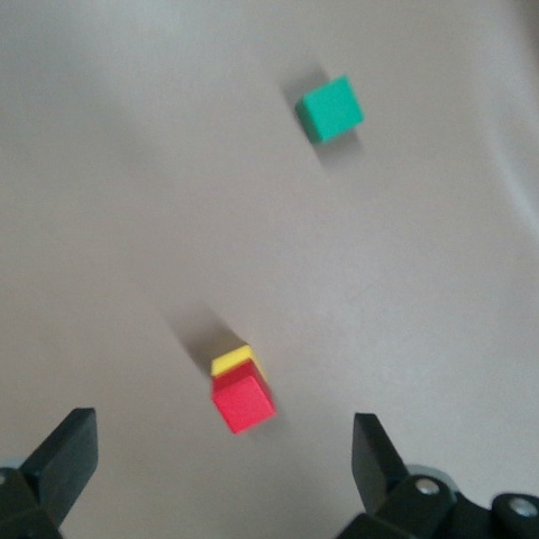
To bring the red block at 240,392 into the middle of the view after focusing on the green cube at 328,111, should I tell the operator to pan right or left?
Left.
If the green cube at 328,111 and the red block at 240,392 exchange spots in this image, where does the green cube at 328,111 sit relative to the red block at 240,392, right or left?
Left.
